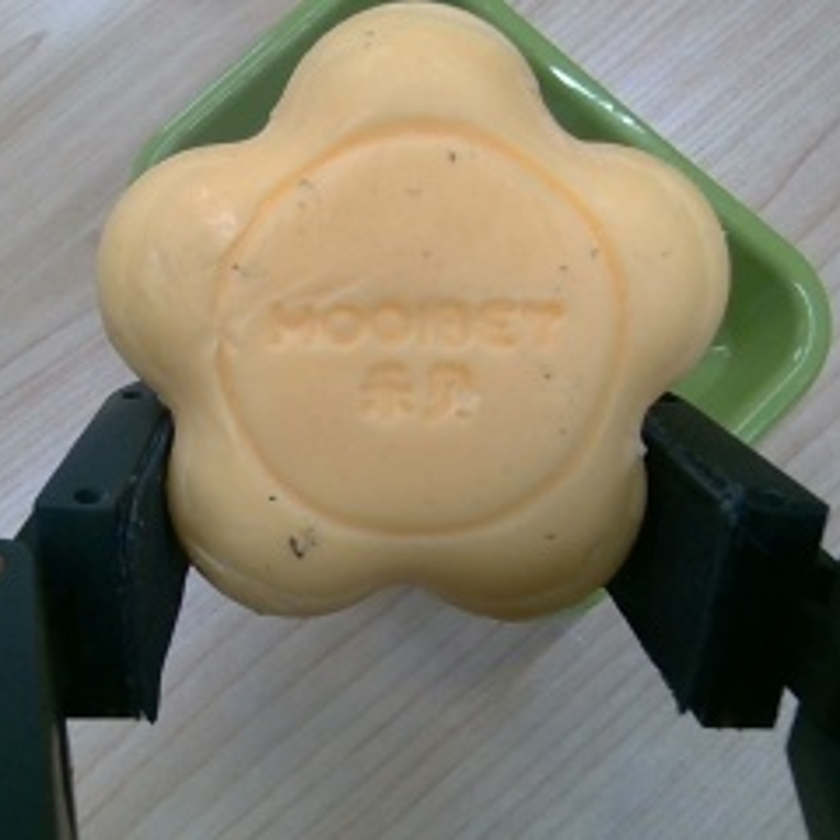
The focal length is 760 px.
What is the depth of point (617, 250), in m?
0.06
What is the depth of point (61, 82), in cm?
19.6
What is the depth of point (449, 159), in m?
0.06
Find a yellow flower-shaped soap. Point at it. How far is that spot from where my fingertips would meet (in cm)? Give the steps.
Where the fingertips would meet: at (379, 433), depth: about 11.2 cm
Yellow flower-shaped soap: at (418, 281), depth: about 6.0 cm
Forward = object depth - fingertip depth = 6.0 - 11.2 = -5.2 cm
Right of the fingertips: about -0.1 cm
Down from the fingertips: about -1.3 cm
Distance = sqrt(forward^2 + right^2 + down^2) = sqrt((-5.2)^2 + (-0.1)^2 + (-1.3)^2) = 5.4 cm
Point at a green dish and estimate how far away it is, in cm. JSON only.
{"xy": [747, 383], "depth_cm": 14.6}
